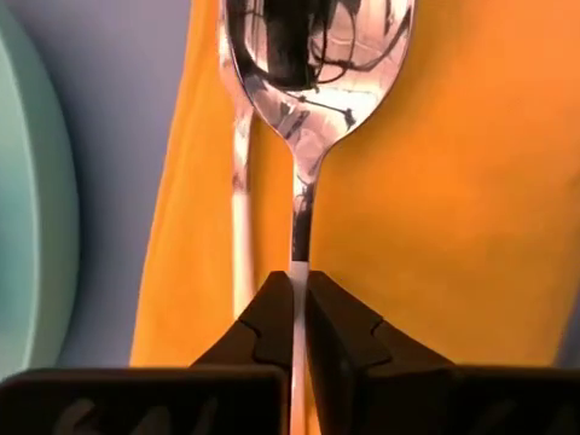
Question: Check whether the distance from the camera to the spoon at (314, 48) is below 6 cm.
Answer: No.

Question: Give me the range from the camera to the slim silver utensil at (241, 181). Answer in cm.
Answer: 11.1 cm.

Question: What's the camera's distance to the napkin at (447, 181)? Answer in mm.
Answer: 94 mm.

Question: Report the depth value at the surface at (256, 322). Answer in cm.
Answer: 7.3 cm.

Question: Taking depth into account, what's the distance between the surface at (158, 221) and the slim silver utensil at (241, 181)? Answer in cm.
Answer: 3.8 cm.

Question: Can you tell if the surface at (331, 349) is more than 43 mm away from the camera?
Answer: Yes.

